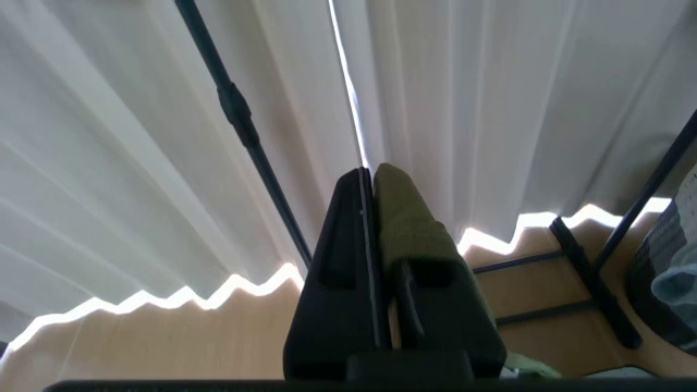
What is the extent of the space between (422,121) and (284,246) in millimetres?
628

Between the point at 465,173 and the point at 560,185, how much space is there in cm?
33.1

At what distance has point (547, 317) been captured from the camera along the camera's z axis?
1.02 m

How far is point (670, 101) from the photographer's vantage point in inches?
32.33

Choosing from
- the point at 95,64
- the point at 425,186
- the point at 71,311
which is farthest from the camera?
the point at 71,311

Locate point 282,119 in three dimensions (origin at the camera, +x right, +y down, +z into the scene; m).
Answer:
(-0.144, -0.172, 0.780)

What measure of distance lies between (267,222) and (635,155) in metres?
1.04

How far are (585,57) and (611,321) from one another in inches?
28.33

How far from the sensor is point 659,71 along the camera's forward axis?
75.8 cm

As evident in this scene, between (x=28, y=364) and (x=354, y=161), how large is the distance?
56.12 inches

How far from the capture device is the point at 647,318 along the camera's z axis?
95.0cm

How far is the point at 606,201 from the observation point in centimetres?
111.8

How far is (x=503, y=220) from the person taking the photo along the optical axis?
1.09 meters

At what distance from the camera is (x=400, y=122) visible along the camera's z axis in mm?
784

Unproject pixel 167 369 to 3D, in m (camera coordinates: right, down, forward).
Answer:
(-0.596, 0.567, 1.155)

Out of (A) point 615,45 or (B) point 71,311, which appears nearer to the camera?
(A) point 615,45

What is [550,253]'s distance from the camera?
1131 mm

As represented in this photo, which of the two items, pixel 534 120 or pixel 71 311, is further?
pixel 71 311

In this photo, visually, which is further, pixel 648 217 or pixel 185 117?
pixel 648 217

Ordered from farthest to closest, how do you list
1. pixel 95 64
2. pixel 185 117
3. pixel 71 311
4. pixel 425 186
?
pixel 71 311
pixel 425 186
pixel 185 117
pixel 95 64

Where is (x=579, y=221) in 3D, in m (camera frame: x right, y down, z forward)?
(0.769, 0.081, 1.175)

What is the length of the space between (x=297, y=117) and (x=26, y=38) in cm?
47.8

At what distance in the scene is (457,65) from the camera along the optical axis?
0.68 meters
